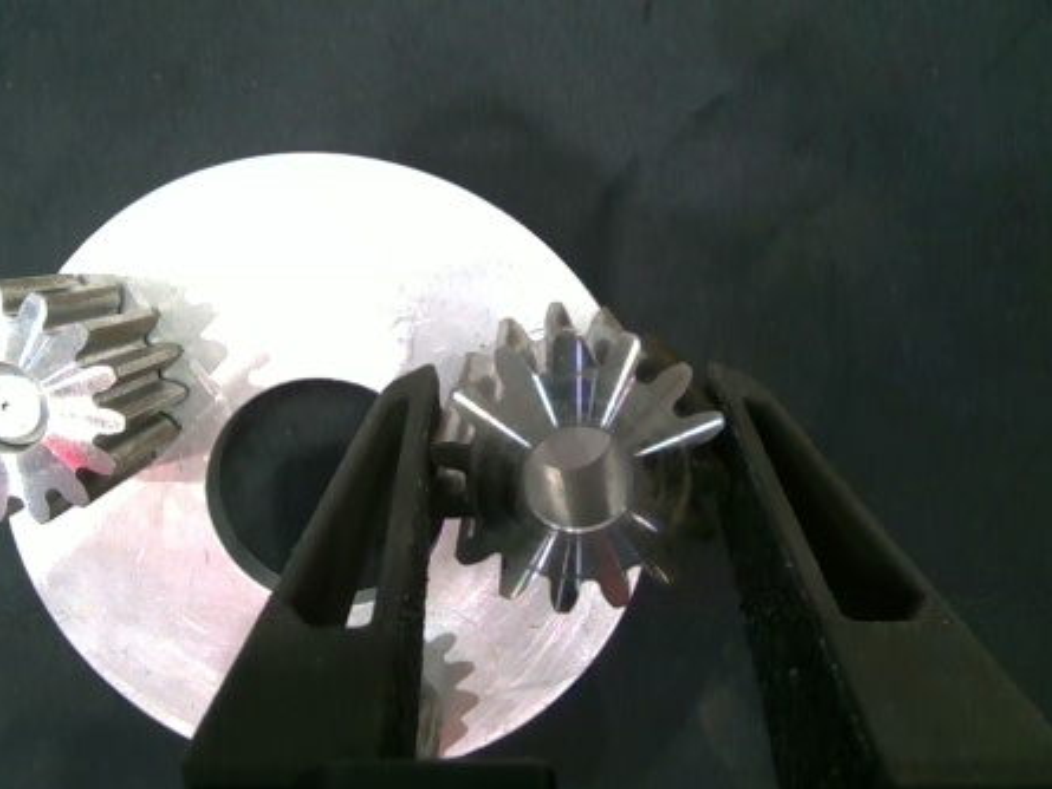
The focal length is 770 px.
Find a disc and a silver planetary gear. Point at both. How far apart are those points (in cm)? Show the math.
Disc: pixel (341, 272), depth ≈ 14.8 cm
Silver planetary gear: pixel (43, 393), depth ≈ 12.7 cm
Offset in the image plane ≈ 5.2 cm
Depth offset = 14.8 − 12.7 = 2.1 cm
Total distance = √(offset in the image plane² + depth offset²) = √(5.2² + 2.1²) = 5.6 cm
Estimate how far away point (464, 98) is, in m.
0.15
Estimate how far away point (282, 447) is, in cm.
16.5
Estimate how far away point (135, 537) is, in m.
0.16
